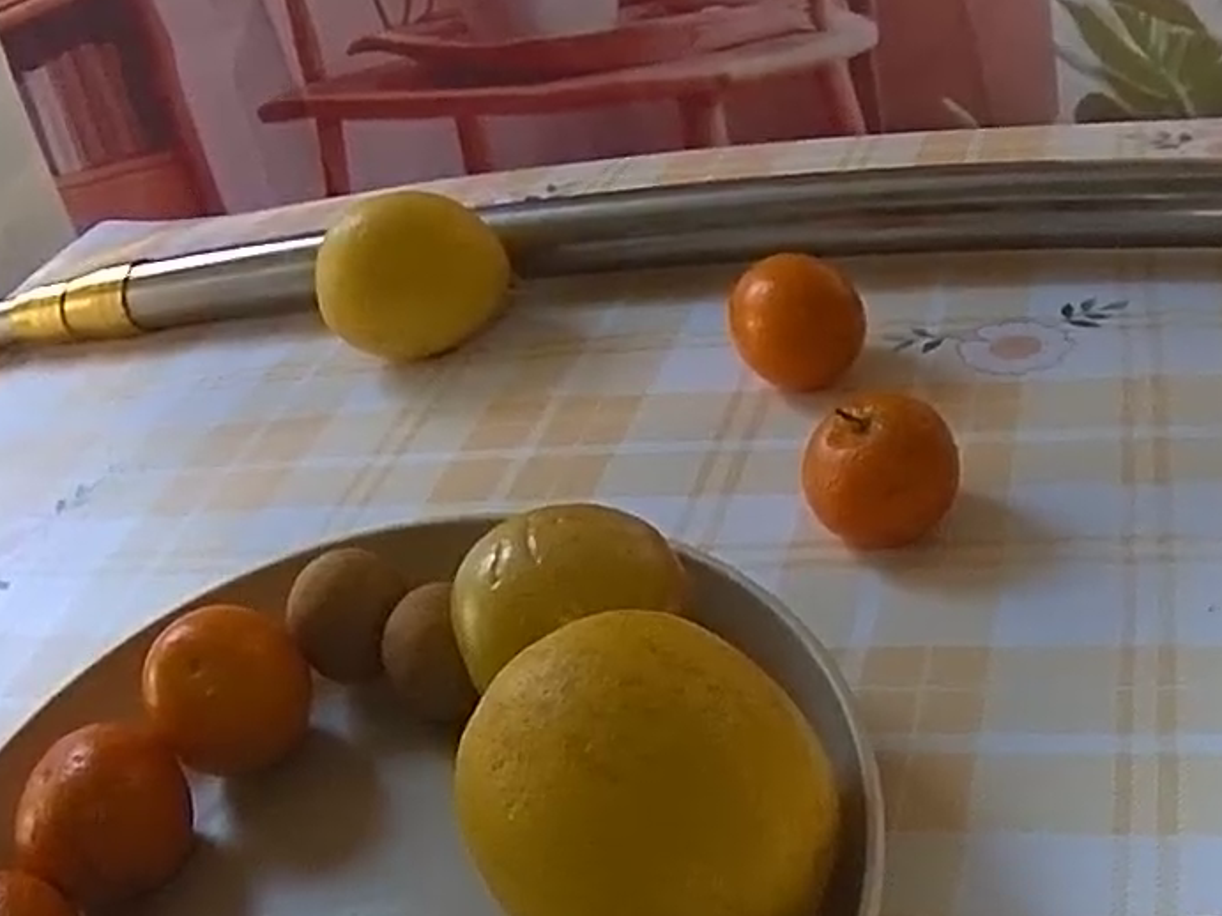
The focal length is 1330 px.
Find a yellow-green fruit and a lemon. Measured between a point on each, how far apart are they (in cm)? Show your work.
Yellow-green fruit: at (557, 564), depth ~ 23.4 cm
Lemon: at (646, 796), depth ~ 18.4 cm
Difference in the image plane ~ 4.1 cm
Depth difference = 23.4 - 18.4 = 5.0 cm
Straight-line distance = sqrt(difference in the image plane**2 + depth difference**2) = sqrt(4.1**2 + 5.0**2) = 6.5 cm
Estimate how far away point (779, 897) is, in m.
0.19
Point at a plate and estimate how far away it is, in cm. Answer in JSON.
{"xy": [331, 844], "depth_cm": 24.7}
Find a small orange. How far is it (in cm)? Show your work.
Pixel: (881, 469)
Edge pixels: (801, 471), (959, 471)
Span in pixels = 959 - 801 = 158 px
Physical span ~ 3.5 cm
Distance = focal length * physical span / span in pixels = 1330 * 3.5 / 158 = 29.5 cm
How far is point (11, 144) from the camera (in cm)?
111.2
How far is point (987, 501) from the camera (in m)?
0.30
